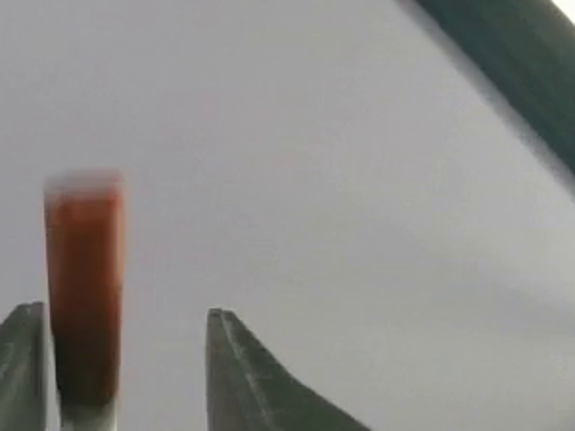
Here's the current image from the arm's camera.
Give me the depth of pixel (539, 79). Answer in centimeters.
around 275.7 centimeters
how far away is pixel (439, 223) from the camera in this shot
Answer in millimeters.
around 859 millimeters
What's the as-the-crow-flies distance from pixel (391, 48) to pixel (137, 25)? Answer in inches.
around 10.3 inches
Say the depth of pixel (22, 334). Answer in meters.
around 0.120 meters
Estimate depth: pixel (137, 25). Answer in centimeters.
around 84.3 centimeters
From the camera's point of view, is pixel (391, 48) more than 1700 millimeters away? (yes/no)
no
